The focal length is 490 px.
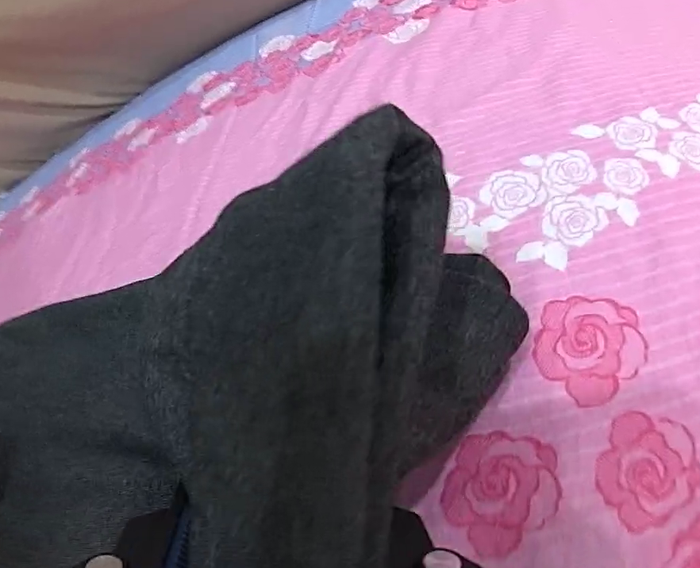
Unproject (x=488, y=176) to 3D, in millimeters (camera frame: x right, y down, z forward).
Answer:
(58, -45, 195)

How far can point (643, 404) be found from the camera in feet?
0.384

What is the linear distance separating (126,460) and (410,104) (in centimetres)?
22.6

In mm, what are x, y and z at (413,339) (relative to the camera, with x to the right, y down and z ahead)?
(14, 12, 109)

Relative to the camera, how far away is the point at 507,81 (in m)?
0.235

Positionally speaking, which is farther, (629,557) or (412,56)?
(412,56)

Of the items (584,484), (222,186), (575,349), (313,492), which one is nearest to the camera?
(313,492)

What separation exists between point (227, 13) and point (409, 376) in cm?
49.0

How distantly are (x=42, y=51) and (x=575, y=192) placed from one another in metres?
0.554

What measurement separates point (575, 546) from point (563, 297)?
7.7 centimetres

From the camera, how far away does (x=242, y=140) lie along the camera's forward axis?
31.8cm

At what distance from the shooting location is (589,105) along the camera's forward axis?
0.199 meters

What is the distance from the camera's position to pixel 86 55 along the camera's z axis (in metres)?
0.461

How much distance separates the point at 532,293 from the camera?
154 millimetres

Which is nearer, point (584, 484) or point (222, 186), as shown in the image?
point (584, 484)

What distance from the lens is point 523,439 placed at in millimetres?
126

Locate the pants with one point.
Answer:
(276, 348)

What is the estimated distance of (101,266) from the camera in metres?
0.297
